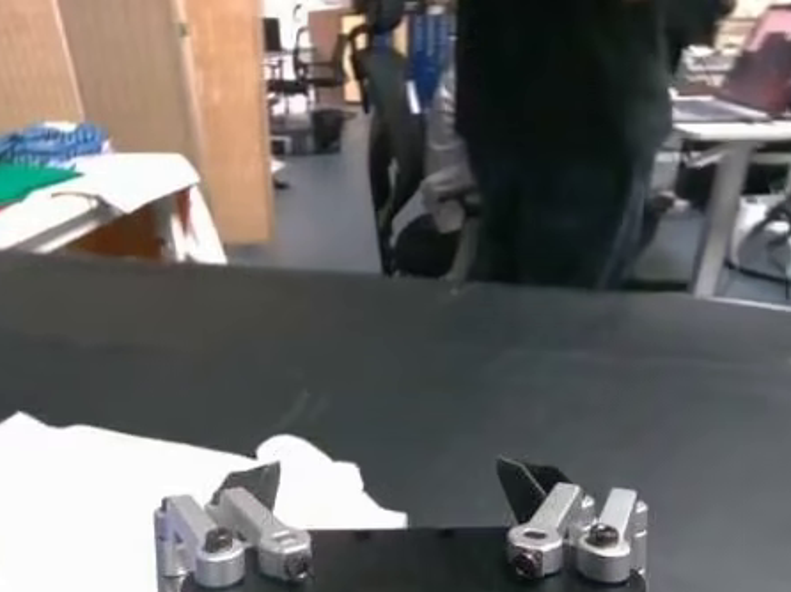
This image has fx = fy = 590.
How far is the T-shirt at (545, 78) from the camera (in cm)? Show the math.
Real size ≈ 31.6 cm
Edge pixels: (460, 78), (667, 78)
Size in the image = 667 - 460 = 207 px
Distance = focal length * real size / size in the image = 590 * 31.6 / 207 = 90.1 cm
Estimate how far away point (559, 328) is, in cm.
50.9
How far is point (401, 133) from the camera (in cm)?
165.4
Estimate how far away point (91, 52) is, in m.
2.15
